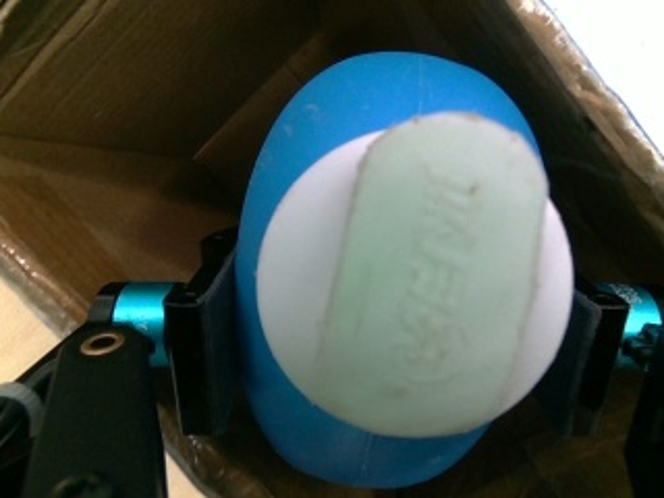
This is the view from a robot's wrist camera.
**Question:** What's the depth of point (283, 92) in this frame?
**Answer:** around 228 millimetres

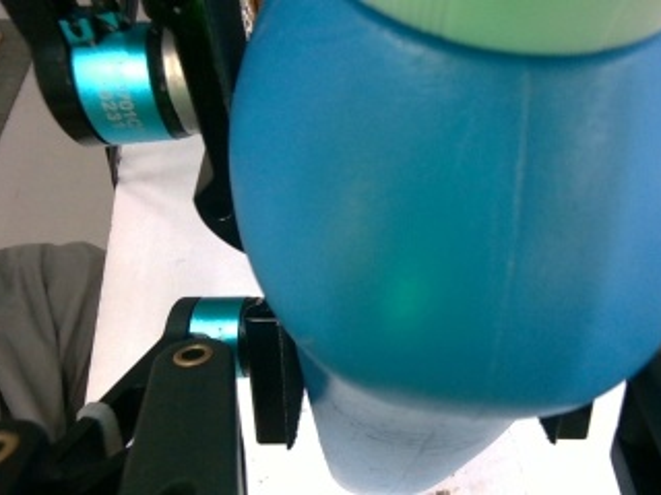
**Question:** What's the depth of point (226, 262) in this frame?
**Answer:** around 386 millimetres

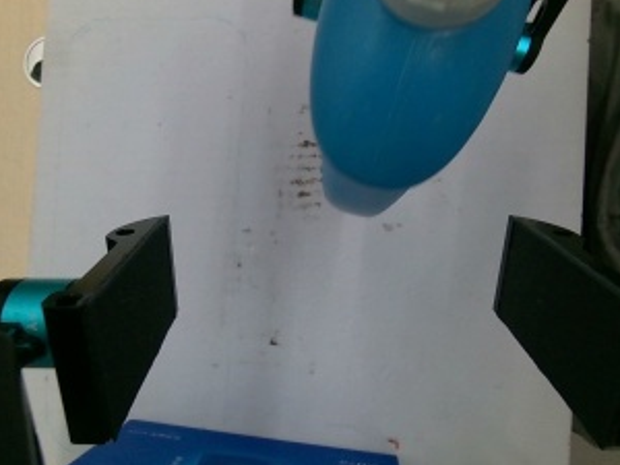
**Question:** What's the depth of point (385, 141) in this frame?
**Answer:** around 120 millimetres

